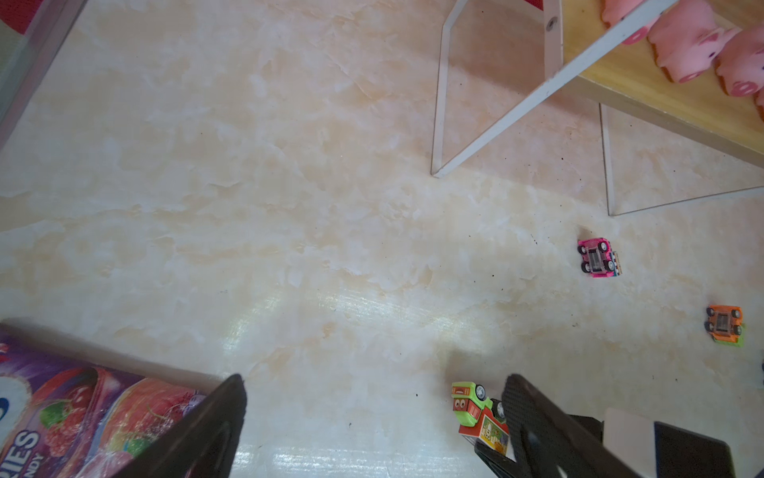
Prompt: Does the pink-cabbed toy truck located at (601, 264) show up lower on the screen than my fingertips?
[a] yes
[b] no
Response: [b] no

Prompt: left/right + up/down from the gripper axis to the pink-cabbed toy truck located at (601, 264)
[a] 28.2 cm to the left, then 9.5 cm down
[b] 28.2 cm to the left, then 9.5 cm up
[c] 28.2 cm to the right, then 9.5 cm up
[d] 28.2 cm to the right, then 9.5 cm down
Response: [d] 28.2 cm to the right, then 9.5 cm down

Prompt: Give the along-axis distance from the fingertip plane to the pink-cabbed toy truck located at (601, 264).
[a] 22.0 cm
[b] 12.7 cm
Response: [a] 22.0 cm

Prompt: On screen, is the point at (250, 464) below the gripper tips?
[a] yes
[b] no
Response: [a] yes

